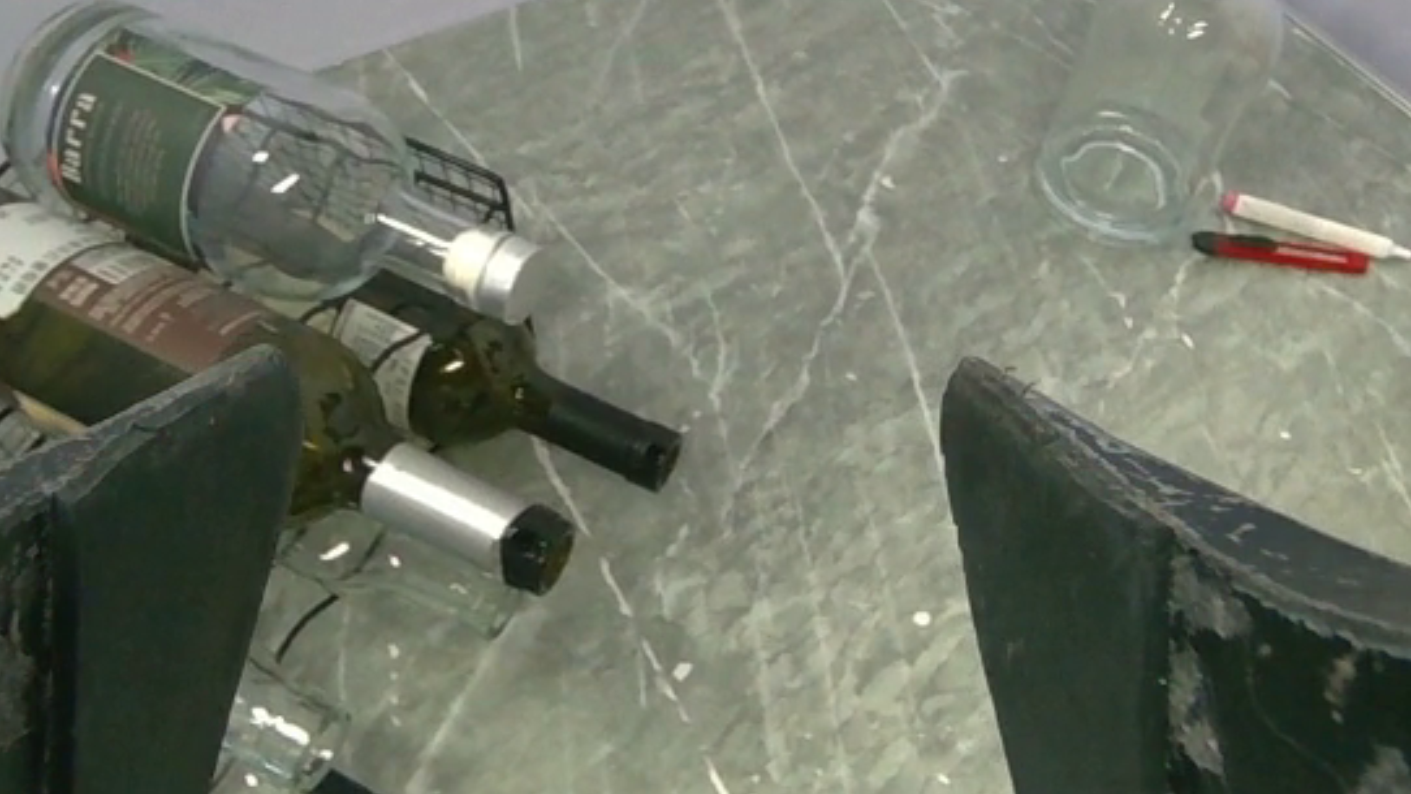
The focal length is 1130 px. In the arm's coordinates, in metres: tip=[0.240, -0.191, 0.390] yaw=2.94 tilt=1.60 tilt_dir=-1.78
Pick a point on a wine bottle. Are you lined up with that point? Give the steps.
Wine bottle: at (462, 386)
Spot straight below the gripper: below the image
Error right in the image ≈ -0.074 m
Error up in the image ≈ 0.198 m
Image right, in the arm's axes = (cos(yaw), sin(yaw)) = (cos(2.94), sin(2.94)) = (-0.980, 0.200)
Image up, in the arm's axes = (-sin(yaw), cos(yaw)) = (-0.200, -0.980)
Move = error right · image right + error up · image up = -0.074 · (-0.980, 0.200) + 0.198 · (-0.200, -0.980) = (0.033, -0.209) m
New position = tip + move = (0.240, -0.191) + (0.033, -0.209) = (0.273, -0.400) m
Distance to move = √(0.033² + (-0.209)²) = 0.212 m
Lined up (within 0.02 m)? 0.212 ≥ 0.02, so no
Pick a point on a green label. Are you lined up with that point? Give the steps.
Green label: at (149, 100)
Spot straight below the gripper: below the image
Error right in the image ≈ -0.190 m
Error up in the image ≈ 0.242 m
Image right, in the arm's axes = (cos(yaw), sin(yaw)) = (cos(2.94), sin(2.94)) = (-0.980, 0.200)
Image up, in the arm's axes = (-sin(yaw), cos(yaw)) = (-0.200, -0.980)
Move = error right · image right + error up · image up = -0.190 · (-0.980, 0.200) + 0.242 · (-0.200, -0.980) = (0.138, -0.275) m
New position = tip + move = (0.240, -0.191) + (0.138, -0.275) = (0.378, -0.466) m
Distance to move = √(0.138² + (-0.275)²) = 0.308 m
Lined up (within 0.02 m)? 0.308 ≥ 0.02, so no
